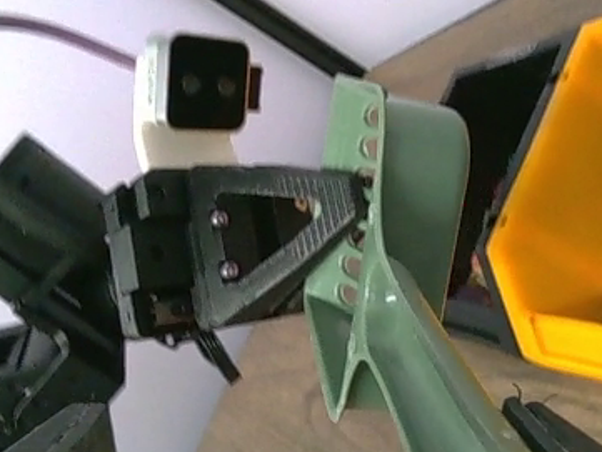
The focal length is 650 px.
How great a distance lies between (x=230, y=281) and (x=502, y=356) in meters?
0.224

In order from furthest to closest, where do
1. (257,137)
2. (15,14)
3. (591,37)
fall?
(257,137) → (15,14) → (591,37)

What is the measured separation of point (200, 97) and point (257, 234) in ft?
0.216

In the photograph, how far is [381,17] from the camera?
0.800 meters

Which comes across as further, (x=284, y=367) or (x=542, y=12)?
(x=284, y=367)

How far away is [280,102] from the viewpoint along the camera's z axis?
2.963 ft

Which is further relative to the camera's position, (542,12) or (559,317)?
(542,12)

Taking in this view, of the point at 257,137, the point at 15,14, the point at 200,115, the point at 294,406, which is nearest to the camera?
the point at 200,115

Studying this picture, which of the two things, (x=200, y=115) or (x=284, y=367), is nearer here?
(x=200, y=115)

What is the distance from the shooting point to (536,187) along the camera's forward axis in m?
0.336

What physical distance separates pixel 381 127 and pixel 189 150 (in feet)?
0.518

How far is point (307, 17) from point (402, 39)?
0.136 metres

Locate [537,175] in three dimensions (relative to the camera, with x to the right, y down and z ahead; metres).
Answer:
(0.123, -0.026, 0.337)

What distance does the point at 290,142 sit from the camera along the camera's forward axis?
90.0 centimetres

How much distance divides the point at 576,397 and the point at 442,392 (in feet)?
0.945

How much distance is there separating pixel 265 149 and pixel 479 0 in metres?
0.335

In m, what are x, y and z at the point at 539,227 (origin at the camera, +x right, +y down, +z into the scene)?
(0.123, 0.001, 0.337)

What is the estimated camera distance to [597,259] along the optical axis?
1.140 feet

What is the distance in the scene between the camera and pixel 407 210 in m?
0.144

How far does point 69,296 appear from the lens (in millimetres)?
321

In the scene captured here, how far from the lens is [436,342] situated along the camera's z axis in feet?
0.340

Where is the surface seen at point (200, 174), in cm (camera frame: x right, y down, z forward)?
(-4.0, -2.1, 26.2)

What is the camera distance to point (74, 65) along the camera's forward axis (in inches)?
30.99
